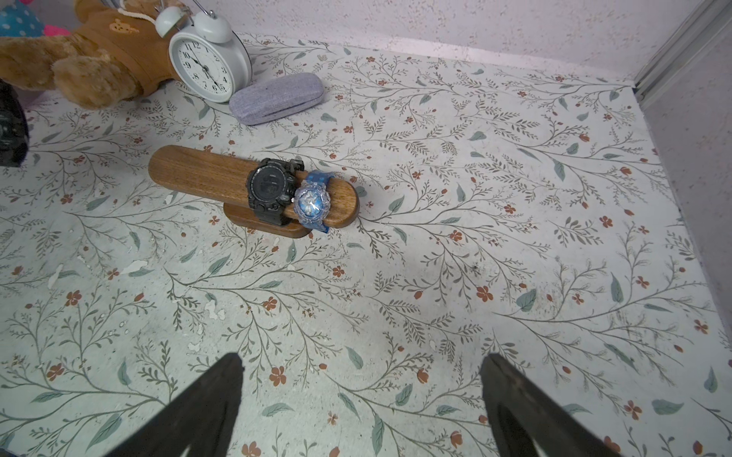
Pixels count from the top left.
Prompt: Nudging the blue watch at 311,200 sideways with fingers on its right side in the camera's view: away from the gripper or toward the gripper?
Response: away from the gripper

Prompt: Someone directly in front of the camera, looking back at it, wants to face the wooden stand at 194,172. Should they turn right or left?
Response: right

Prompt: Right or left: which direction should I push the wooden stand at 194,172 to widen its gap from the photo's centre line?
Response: left

